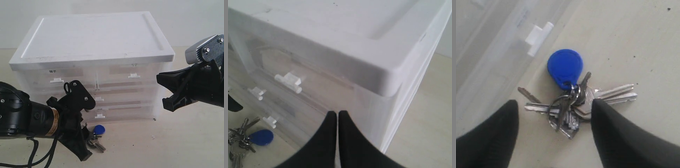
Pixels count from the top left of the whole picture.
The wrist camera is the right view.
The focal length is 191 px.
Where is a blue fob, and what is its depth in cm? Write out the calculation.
Position in the image: (565, 68)
Edges: (555, 52), (577, 80)
Span in pixels = sqrt((577 - 555)^2 + (80 - 52)^2) = 36 px
True span: about 3.1 cm
Depth = focal length * true span / span in pixels = 191 * 3.1 / 36 = 16.4 cm
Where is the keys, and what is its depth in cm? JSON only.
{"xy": [576, 103], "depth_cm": 15.9}
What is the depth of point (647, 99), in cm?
15.6
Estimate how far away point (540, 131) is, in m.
0.166
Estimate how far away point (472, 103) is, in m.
0.180
